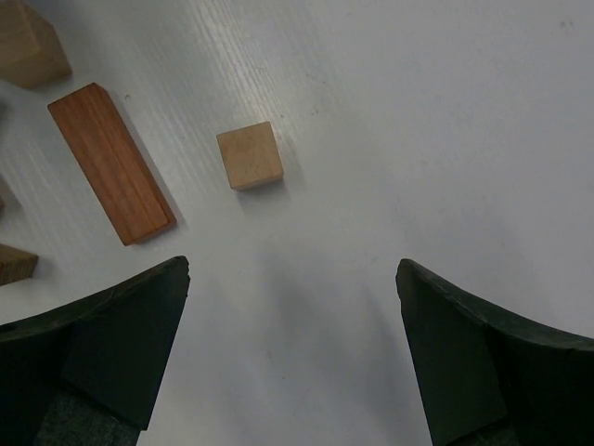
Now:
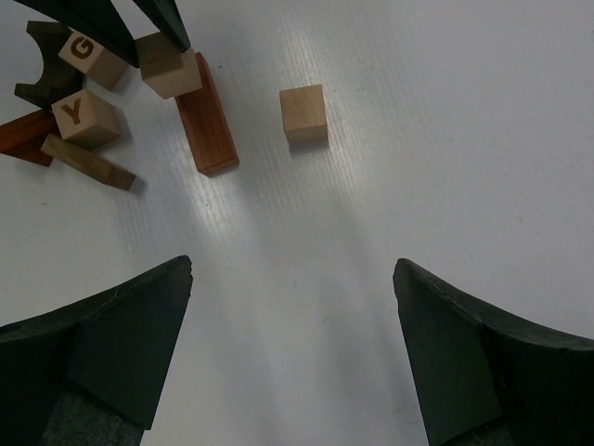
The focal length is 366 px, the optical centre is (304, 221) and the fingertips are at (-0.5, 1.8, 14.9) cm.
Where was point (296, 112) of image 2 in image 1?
[243, 161]
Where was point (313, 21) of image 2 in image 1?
[242, 26]
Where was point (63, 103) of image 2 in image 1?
out of view
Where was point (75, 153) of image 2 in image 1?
out of view
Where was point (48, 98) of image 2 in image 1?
out of view
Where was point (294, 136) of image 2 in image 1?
[243, 187]
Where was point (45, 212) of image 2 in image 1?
out of view
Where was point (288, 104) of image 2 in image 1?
[230, 151]
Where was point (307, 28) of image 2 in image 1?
[236, 35]
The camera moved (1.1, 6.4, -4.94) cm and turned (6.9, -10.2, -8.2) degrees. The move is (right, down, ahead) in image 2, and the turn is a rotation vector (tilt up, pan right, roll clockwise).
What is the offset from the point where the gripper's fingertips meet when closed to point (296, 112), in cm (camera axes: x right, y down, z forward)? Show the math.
In image 1: (243, 161)
Lens distortion: small
Without the rotation = (243, 161) rotated by (-6.9, 10.2, 8.2) degrees = (315, 203)
Shift in y = 203 - 112 = 91 px
Pixels from centre = 203 - 221 = -18 px
Depth = (focal length · move down - pixels from centre · move ahead) / shift = (366 · 6.4 - (-18) · (-4.94)) / 91 = (2342.4 - 88.92) / 91 = 2253.48 / 91 = 24.8 cm
Right of the camera = (x - centre x) · depth / focal length = (296 - 304) · 24.8 / 366 = -0.5 cm
Down from the camera = (y - centre y) · depth / focal length = (112 - 221) · 24.8 / 366 = -7.4 cm
From the fingertips = (right, down, depth) - fingertips = (-0.5, -7.4, 24.8) - (-0.5, 1.8, 14.9) = (0.0, -9.2, 9.9) cm
Between the fingers? no
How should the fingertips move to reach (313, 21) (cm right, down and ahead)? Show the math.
In image 1: (242, 26)
Lens distortion: small
Without the rotation = (242, 26) rotated by (-6.9, 10.2, 8.2) degrees = (333, 79)
Shift in y = 79 - 21 = 58 px
Pixels from centre = 79 - 221 = -142 px
Depth = (focal length · move down - pixels from centre · move ahead) / shift = (366 · 6.4 - (-142) · (-4.94)) / 58 = (2342.4 - 701.48) / 58 = 1640.92 / 58 = 28.3 cm
Right of the camera = (x - centre x) · depth / focal length = (313 - 304) · 28.3 / 366 = 0.7 cm
Down from the camera = (y - centre y) · depth / focal length = (21 - 221) · 28.3 / 366 = -15.5 cm
From the fingertips = (right, down, depth) - fingertips = (0.7, -15.5, 28.3) - (-0.5, 1.8, 14.9) = (1.2, -17.3, 13.4) cm
Between the fingers? no
